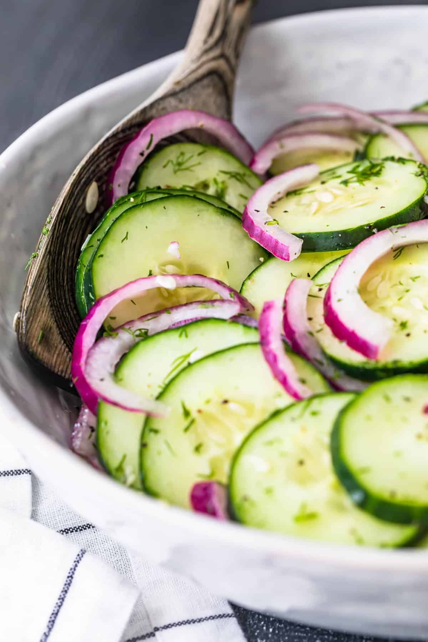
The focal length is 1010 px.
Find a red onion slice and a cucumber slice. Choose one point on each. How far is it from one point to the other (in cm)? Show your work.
Red onion slice: pixel (130, 293), depth ~ 27.7 cm
Cucumber slice: pixel (302, 480), depth ~ 23.0 cm
Difference in the image plane ~ 6.1 cm
Depth difference = 27.7 - 23.0 = 4.7 cm
Straight-line distance = sqrt(difference in the image plane**2 + depth difference**2) = sqrt(6.1**2 + 4.7**2) = 7.7 cm
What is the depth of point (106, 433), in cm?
25.5
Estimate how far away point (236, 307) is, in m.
0.272
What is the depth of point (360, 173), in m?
0.318
